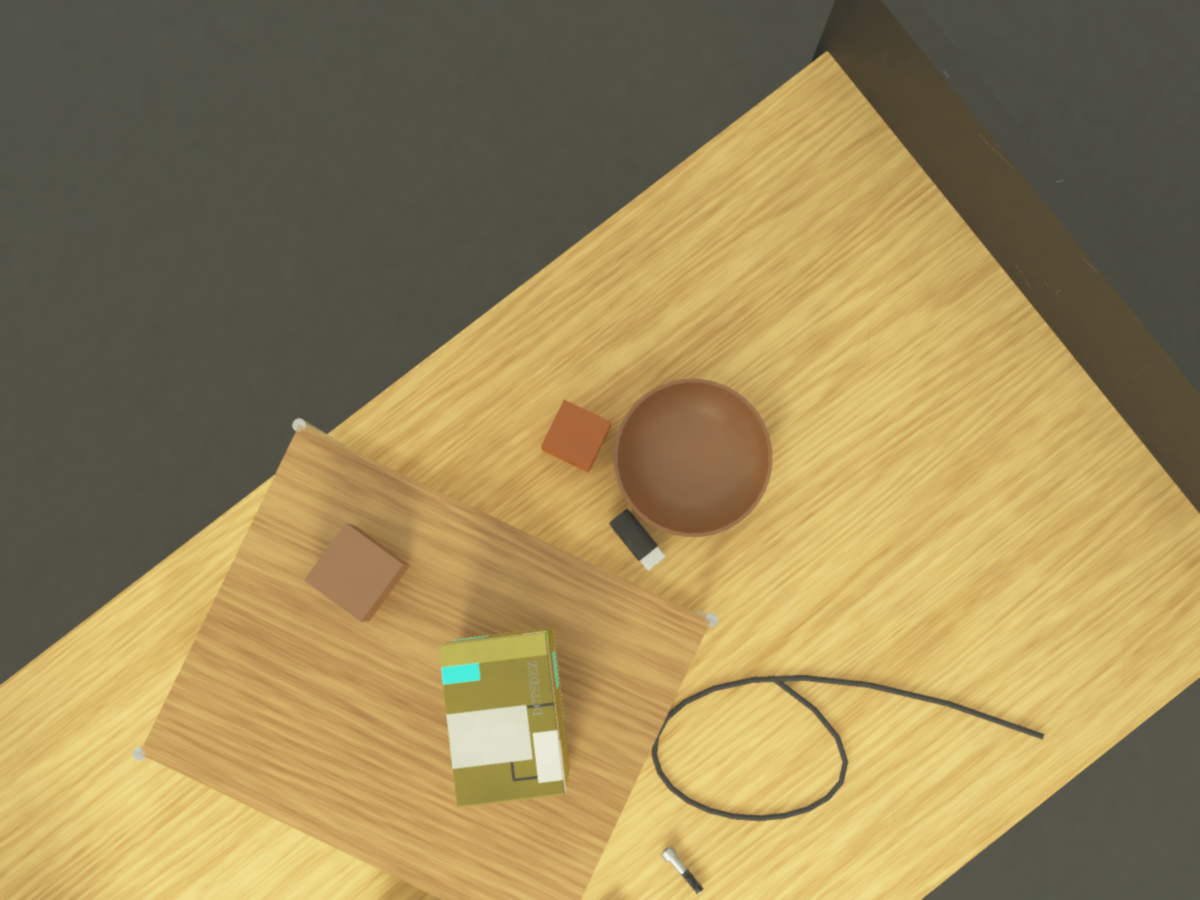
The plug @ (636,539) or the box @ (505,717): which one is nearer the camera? box
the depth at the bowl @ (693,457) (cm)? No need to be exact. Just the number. 144
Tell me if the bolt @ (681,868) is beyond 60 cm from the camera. yep
